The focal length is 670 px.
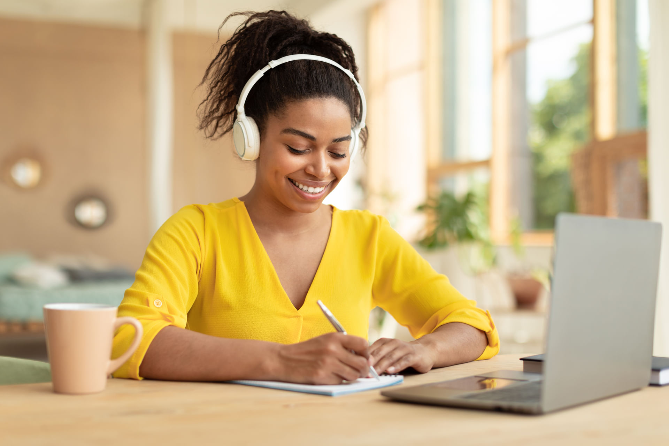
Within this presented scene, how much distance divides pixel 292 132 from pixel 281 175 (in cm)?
9

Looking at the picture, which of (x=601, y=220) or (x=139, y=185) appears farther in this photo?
(x=139, y=185)

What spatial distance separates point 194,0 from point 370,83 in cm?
224

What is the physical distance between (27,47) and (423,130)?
3.69 m

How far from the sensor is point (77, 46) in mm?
5977

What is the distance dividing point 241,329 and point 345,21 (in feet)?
21.3

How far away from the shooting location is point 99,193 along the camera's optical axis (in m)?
6.14

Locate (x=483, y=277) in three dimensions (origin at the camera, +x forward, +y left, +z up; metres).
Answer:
(4.45, -0.99, -0.36)

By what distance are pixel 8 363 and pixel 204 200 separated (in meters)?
5.28

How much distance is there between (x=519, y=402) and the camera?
746 millimetres

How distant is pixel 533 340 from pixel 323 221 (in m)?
3.15

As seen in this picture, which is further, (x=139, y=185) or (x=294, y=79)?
(x=139, y=185)

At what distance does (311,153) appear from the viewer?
1322 mm

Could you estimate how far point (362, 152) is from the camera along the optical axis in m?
1.62

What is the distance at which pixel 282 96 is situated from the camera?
1339 mm

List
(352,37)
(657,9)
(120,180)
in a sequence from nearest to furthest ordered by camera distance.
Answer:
(657,9) < (120,180) < (352,37)

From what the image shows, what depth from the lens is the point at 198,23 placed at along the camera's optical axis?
616cm

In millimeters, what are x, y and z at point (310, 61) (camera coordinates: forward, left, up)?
(1378, 49, 331)

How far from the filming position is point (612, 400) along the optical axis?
2.75 feet

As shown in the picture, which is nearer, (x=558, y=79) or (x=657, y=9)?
(x=657, y=9)

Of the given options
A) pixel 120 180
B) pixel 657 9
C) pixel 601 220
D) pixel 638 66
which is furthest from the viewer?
pixel 120 180

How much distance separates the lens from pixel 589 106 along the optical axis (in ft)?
15.1

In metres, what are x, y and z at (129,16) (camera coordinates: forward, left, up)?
(6.12, 1.86, 1.88)
